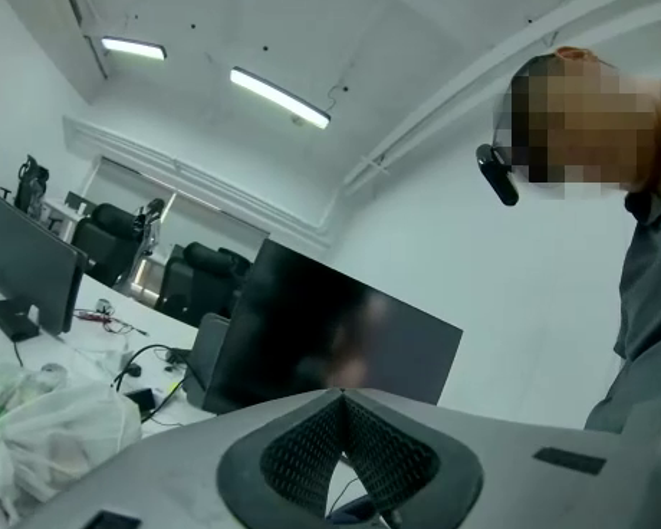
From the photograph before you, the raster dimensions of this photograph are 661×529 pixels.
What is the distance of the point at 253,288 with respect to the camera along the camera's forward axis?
0.394 metres

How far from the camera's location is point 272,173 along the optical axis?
281.8 cm

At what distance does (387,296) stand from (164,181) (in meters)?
3.577

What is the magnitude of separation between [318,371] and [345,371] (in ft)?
0.208

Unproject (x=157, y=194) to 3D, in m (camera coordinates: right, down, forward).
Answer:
(-2.576, -1.087, 2.723)

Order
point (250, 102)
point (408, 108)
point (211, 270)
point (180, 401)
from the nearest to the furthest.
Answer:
point (180, 401) → point (211, 270) → point (408, 108) → point (250, 102)

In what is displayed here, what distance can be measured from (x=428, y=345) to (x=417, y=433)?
0.541m

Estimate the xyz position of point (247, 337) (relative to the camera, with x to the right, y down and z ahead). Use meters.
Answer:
(-0.157, 0.136, 0.383)

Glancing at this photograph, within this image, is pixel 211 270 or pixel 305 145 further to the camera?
pixel 305 145

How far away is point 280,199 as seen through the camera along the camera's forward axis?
9.452 ft

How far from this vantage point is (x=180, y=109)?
2.324 metres

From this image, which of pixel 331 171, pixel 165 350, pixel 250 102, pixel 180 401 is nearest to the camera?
pixel 180 401

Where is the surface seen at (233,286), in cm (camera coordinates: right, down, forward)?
(-69.6, 15.3, 148.0)

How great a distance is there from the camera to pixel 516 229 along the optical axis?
894 millimetres

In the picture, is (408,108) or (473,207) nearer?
(473,207)

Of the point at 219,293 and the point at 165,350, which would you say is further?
the point at 219,293

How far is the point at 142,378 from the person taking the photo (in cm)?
42.1

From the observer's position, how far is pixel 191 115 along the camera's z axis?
239.3 centimetres

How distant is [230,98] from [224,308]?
105.08 inches

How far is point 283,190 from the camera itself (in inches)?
113.74

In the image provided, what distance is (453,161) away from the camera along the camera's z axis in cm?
153.9

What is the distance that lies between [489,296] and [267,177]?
282.3 centimetres

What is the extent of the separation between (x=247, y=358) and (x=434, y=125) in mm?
2096
